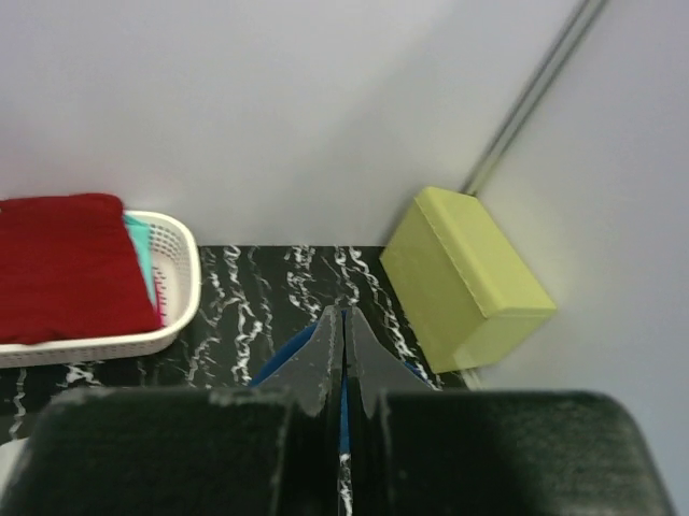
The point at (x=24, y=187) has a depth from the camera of 59.2 cm.
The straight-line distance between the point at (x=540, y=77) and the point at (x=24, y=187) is 80.5 cm.
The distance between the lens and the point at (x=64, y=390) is 54.4 cm.
